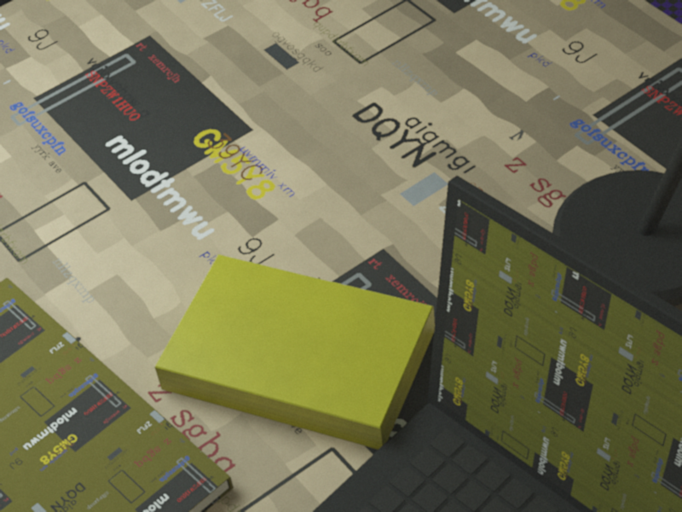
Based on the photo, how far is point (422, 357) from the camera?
3.261 feet

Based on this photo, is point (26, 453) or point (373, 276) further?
point (373, 276)

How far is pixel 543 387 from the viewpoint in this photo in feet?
2.822

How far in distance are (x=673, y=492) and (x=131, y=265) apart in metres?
0.445

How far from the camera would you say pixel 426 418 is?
94.9 centimetres

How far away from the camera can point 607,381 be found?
0.815 m

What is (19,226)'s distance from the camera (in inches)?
43.79

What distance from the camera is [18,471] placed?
948mm

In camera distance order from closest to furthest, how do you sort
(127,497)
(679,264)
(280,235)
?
(127,497), (679,264), (280,235)

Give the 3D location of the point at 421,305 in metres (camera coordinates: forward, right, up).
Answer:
(0.992, 0.055, -0.033)

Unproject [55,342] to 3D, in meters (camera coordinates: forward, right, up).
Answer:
(1.016, -0.199, -0.060)

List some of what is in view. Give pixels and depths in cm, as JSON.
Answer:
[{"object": "box", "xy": [297, 351], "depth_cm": 97.6}]

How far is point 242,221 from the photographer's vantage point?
109.5 cm

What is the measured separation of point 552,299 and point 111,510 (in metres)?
0.316

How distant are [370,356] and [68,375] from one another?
0.683ft

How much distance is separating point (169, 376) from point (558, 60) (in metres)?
0.428

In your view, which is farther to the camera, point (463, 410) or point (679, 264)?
point (679, 264)

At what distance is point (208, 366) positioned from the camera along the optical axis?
974 mm
